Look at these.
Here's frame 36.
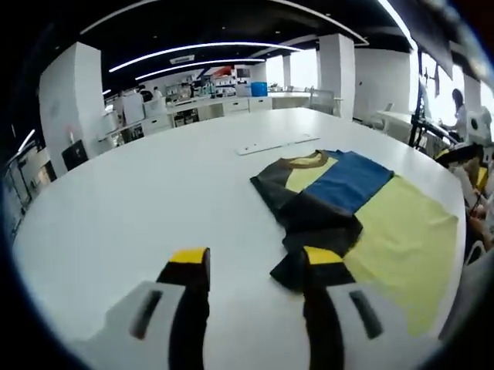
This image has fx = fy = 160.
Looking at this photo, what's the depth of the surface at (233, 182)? The z-distance from the camera to the surface at (233, 182) is 0.328 m.
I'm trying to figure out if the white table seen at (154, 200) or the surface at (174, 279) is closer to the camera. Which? Of the two, the white table seen at (154, 200) and the surface at (174, 279), the one nearest the camera is the surface at (174, 279).
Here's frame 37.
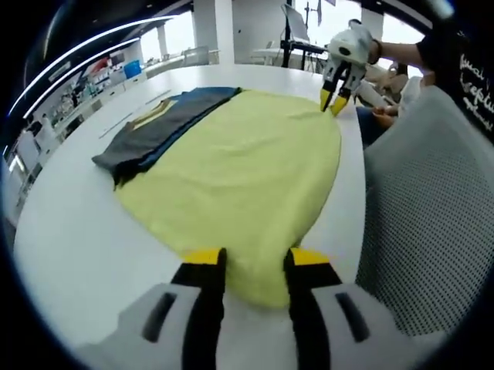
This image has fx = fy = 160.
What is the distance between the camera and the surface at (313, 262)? The range from the camera to the surface at (313, 262) is 0.089 m.
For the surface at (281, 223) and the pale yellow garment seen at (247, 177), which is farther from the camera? In terms of distance to the camera, between the surface at (281, 223) and the pale yellow garment seen at (247, 177) the larger belongs to the pale yellow garment seen at (247, 177).
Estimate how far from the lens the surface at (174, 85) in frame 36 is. The camera depth at the surface at (174, 85) in frame 36 is 4.669 m.
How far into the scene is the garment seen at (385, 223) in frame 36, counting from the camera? Relative to the camera, the garment seen at (385, 223) in frame 36 sits at a depth of 0.195 m.
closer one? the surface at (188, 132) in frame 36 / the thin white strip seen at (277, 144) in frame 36 Of the surface at (188, 132) in frame 36 and the thin white strip seen at (277, 144) in frame 36, the shallower in depth is the thin white strip seen at (277, 144) in frame 36.
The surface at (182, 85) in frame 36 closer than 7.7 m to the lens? yes
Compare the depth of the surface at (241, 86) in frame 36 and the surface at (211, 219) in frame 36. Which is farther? Checking the surface at (241, 86) in frame 36 against the surface at (211, 219) in frame 36, the farther from the camera turns out to be the surface at (241, 86) in frame 36.
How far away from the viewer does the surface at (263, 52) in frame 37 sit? The z-distance from the camera to the surface at (263, 52) in frame 37 is 1.723 m.
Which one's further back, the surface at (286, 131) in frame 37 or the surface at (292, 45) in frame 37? As for the surface at (286, 131) in frame 37 and the surface at (292, 45) in frame 37, the farther away is the surface at (292, 45) in frame 37.
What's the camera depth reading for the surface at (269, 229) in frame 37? The surface at (269, 229) in frame 37 lies at roughly 0.138 m from the camera.
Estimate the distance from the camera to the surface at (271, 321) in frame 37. The camera depth at the surface at (271, 321) in frame 37 is 0.087 m.
